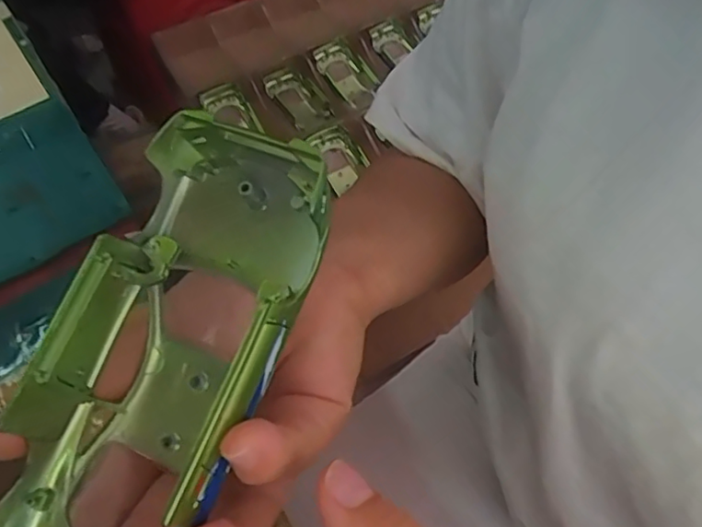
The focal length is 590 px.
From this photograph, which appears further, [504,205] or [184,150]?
[504,205]

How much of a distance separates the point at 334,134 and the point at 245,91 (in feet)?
0.52

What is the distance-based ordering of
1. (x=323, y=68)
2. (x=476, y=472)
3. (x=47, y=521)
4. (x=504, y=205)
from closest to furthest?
(x=47, y=521) → (x=504, y=205) → (x=476, y=472) → (x=323, y=68)

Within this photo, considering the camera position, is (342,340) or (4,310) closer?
(342,340)

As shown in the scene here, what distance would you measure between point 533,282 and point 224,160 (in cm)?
12.7

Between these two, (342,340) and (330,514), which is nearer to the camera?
(330,514)

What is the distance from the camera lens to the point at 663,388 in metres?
0.19

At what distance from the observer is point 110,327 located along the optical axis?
169mm

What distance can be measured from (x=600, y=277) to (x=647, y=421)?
4.9 cm

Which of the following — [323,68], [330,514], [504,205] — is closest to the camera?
[330,514]

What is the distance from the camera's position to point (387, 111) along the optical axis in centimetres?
36.0

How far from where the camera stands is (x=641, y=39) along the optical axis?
18.2cm

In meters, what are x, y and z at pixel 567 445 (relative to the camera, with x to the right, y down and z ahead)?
(0.090, 0.075, 0.243)

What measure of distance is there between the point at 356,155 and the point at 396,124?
0.34m

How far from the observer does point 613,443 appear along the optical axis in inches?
8.38

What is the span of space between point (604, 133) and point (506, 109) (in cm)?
5.9

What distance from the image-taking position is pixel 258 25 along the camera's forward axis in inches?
35.23

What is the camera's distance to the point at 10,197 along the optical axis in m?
0.32

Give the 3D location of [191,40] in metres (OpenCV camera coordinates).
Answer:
(-0.230, -0.324, 0.871)

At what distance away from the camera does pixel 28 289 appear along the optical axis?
11.13 inches

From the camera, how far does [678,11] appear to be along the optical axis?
6.78 inches

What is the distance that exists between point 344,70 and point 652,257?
2.226 ft

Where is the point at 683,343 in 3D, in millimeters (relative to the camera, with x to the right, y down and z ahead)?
(104, 25, 182)
